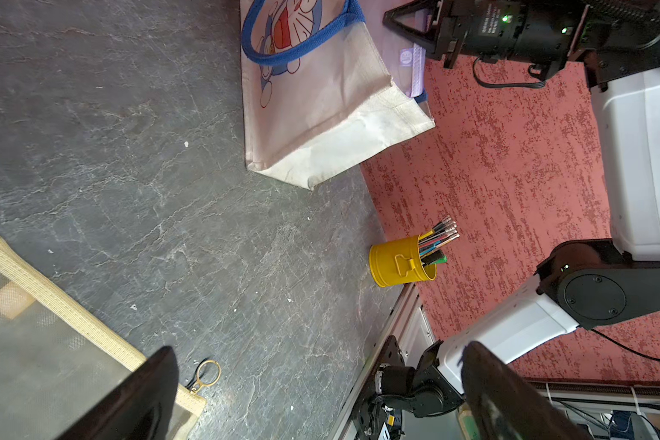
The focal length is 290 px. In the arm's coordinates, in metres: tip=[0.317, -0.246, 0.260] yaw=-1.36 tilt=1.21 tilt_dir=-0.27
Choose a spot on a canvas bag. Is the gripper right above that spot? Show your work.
Canvas bag: pixel (328, 110)
Going straight down, the gripper lands at: (82, 362)
Offset right in the image ~ 0.129 m
Offset up in the image ~ 0.260 m
Image right, in the arm's axes = (cos(yaw), sin(yaw)) = (cos(-1.36), sin(-1.36)) = (0.209, -0.978)
Image up, in the arm's axes = (-sin(yaw), cos(yaw)) = (0.978, 0.209)
Move = offset right * image right + offset up * image up = 0.129 * (0.209, -0.978) + 0.260 * (0.978, 0.209) = (0.281, -0.072) m
New position = tip + move = (0.317, -0.246) + (0.281, -0.072) = (0.598, -0.318) m
Length of the move = sqrt(0.281**2 + (-0.072)**2) = 0.290 m
Lined up (within 0.02 m)? 0.290 >= 0.02, so no
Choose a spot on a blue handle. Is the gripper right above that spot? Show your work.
Blue handle: pixel (350, 14)
Going straight down, the gripper lands at: (82, 362)
Offset right in the image ~ 0.078 m
Offset up in the image ~ 0.306 m
Image right, in the arm's axes = (cos(yaw), sin(yaw)) = (cos(-1.36), sin(-1.36)) = (0.209, -0.978)
Image up, in the arm's axes = (-sin(yaw), cos(yaw)) = (0.978, 0.209)
Move = offset right * image right + offset up * image up = 0.078 * (0.209, -0.978) + 0.306 * (0.978, 0.209) = (0.316, -0.012) m
New position = tip + move = (0.317, -0.246) + (0.316, -0.012) = (0.633, -0.258) m
Length of the move = sqrt(0.316**2 + (-0.012)**2) = 0.316 m
Lined up (within 0.02 m)? 0.316 >= 0.02, so no
